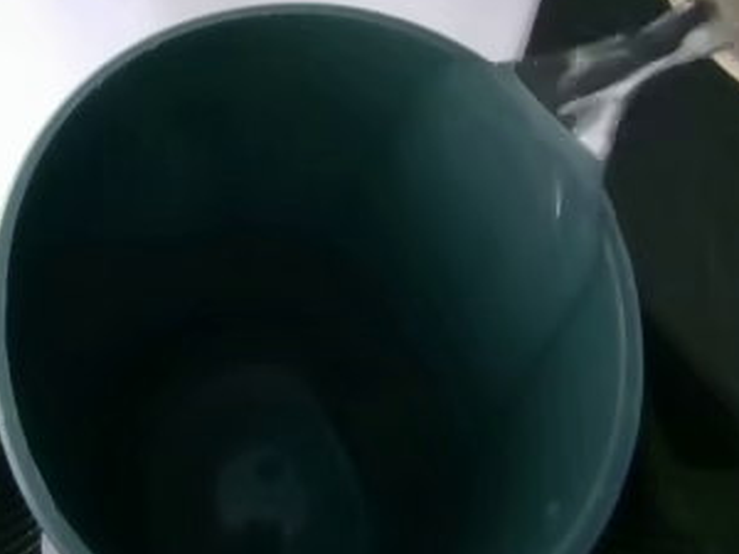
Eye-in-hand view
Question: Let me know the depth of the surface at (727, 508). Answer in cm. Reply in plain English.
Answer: In this image, the depth of the surface at (727, 508) is roughly 8.4 cm.

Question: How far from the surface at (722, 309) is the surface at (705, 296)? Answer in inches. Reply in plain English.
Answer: The actual distance between the surface at (705, 296) and the surface at (722, 309) is close to 0.3 in.

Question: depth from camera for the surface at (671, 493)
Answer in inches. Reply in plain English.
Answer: In this image, the depth of the surface at (671, 493) is roughly 3.3 in.

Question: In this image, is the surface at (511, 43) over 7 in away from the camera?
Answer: Yes.

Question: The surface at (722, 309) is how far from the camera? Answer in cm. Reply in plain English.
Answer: From where the picture was taken, the surface at (722, 309) is about 31.6 cm away.

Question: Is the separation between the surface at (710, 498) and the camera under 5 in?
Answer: Yes.

